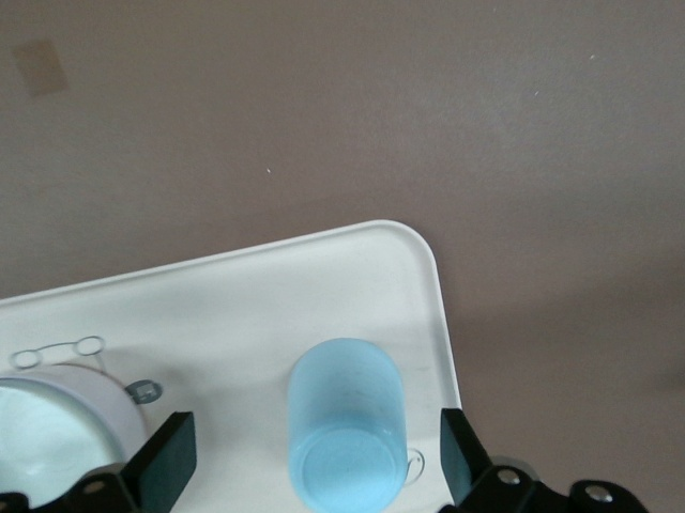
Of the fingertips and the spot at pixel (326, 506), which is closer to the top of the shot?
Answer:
the fingertips
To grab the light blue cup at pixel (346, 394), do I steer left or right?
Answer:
right
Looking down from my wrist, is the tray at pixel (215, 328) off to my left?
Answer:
yes
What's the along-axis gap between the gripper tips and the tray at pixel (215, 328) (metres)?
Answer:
about 0.098 m
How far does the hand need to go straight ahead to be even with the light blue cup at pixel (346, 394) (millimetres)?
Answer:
about 33 mm
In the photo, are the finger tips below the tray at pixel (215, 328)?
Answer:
yes
